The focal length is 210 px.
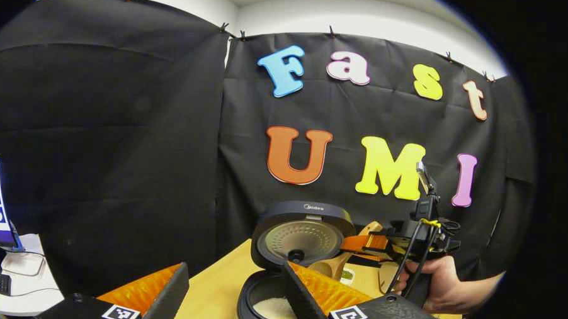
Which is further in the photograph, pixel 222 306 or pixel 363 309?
pixel 222 306

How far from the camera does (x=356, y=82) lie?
36.95 inches

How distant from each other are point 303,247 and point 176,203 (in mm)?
653

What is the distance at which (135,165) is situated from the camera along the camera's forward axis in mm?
622

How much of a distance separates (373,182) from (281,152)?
48.7 cm

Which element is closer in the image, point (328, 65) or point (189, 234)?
point (189, 234)

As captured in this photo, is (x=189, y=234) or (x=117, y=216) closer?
(x=117, y=216)

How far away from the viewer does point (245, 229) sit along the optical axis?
3.343 ft

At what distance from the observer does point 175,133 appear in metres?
0.778

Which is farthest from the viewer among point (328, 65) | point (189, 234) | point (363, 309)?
point (328, 65)

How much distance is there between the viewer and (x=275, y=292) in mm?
439

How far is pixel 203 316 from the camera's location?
33.5 centimetres

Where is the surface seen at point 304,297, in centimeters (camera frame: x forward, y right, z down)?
(9.0, 1.7, 8.8)

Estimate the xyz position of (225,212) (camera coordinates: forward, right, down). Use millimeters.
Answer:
(1031, -314, 329)

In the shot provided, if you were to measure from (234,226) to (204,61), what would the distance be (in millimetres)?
1035

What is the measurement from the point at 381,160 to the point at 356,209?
295mm

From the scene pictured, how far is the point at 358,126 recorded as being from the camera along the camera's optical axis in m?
0.940

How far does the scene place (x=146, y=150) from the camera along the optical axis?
2.172 ft

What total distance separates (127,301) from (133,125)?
77.4 cm

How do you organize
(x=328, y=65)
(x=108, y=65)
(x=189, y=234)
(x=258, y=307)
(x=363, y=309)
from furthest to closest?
(x=328, y=65), (x=189, y=234), (x=108, y=65), (x=258, y=307), (x=363, y=309)

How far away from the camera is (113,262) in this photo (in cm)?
48.8

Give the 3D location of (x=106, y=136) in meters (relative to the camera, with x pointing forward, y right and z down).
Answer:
(0.504, -0.617, -0.120)

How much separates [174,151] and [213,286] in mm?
644
